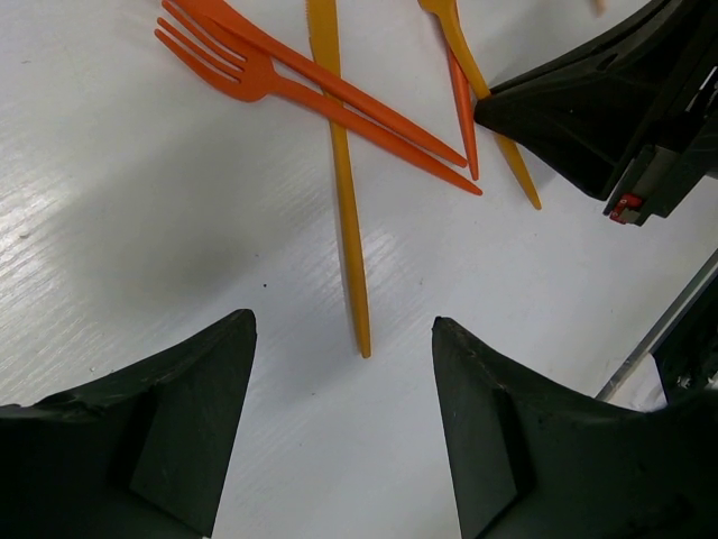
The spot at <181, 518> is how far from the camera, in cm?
About 9 cm
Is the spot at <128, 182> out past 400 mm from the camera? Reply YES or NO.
NO
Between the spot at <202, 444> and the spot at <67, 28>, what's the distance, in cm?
About 15 cm
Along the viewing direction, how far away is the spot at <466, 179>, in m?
About 0.24 m
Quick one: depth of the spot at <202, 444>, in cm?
About 10 cm
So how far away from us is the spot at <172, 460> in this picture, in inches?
About 3 in
